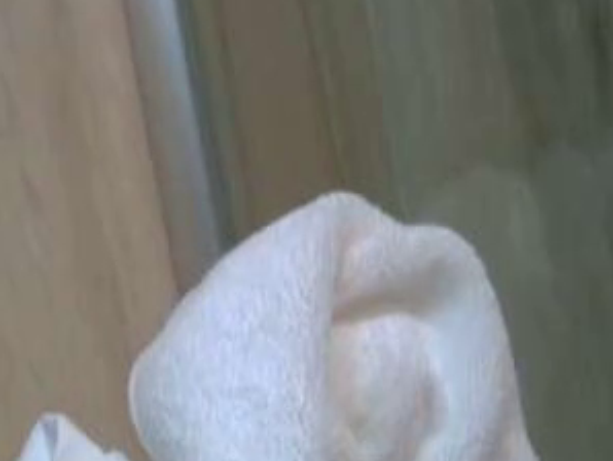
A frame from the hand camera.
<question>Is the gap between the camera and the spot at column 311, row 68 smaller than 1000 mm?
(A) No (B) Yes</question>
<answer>B</answer>
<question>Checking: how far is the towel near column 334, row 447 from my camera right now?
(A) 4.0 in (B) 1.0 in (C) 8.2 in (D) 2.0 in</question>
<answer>C</answer>
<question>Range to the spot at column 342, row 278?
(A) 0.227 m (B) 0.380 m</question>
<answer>A</answer>
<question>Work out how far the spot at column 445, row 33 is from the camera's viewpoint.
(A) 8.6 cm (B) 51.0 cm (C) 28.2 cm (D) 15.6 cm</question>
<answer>B</answer>
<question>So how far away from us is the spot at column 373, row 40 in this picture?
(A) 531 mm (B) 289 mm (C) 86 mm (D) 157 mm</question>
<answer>A</answer>
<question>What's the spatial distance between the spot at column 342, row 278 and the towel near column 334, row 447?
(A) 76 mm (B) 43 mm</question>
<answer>B</answer>
